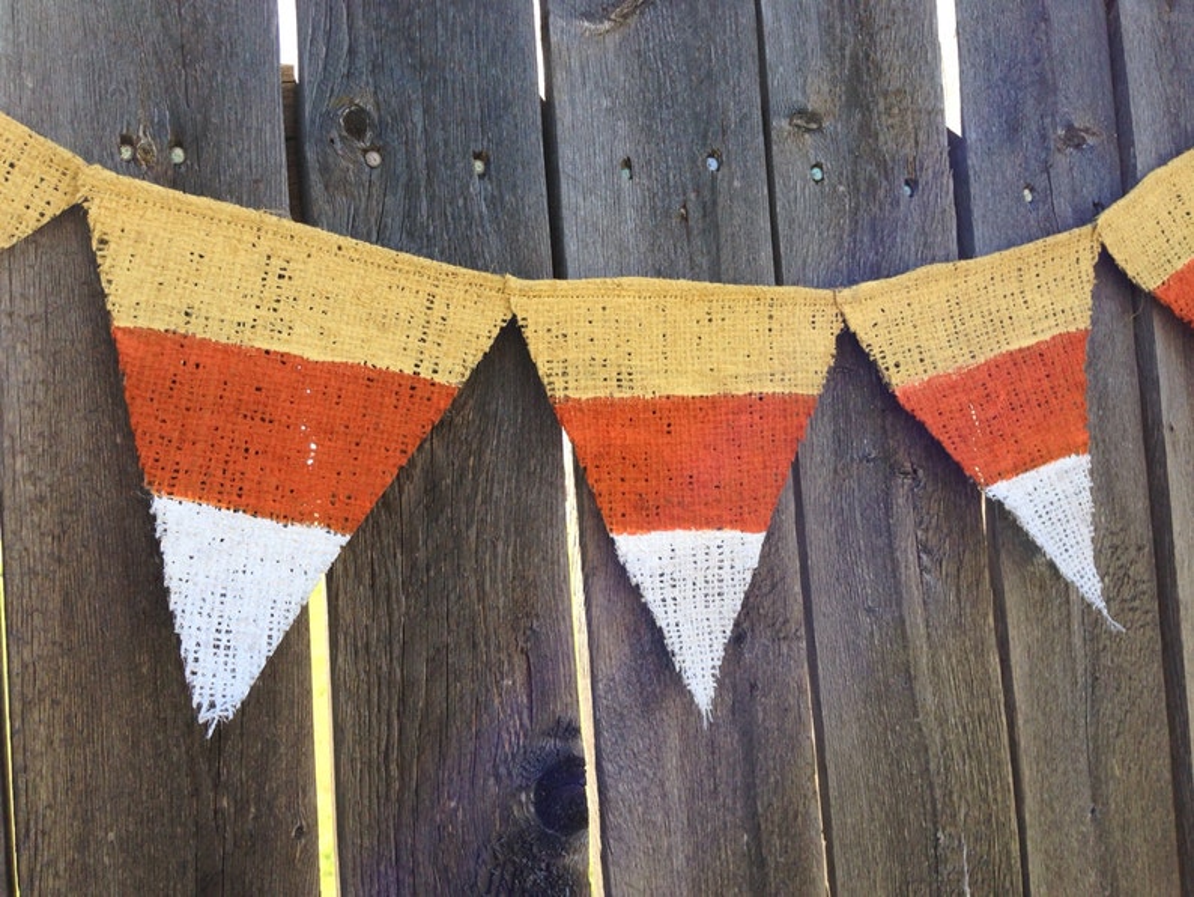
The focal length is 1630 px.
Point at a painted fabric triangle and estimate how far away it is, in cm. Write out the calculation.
Position in the image: (269, 399)
Edge pixels: (229, 715), (278, 218)
Size in the image = √((278 − 229)² + (715 − 218)²) = 499 px
Real size ≈ 26.6 cm
Distance = focal length × real size / size in the image = 1630 × 26.6 / 499 = 86.9 cm
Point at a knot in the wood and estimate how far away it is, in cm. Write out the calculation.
Position in the image: (561, 796)
Edge pixels: (560, 834), (566, 754)
Size in the image = √((566 − 560)² + (834 − 754)²) = 80 px
Real size ≈ 4.6 cm
Distance = focal length × real size / size in the image = 1630 × 4.6 / 80 = 93.7 cm
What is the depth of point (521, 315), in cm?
91.8
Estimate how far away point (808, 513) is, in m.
0.999
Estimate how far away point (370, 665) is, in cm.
91.4
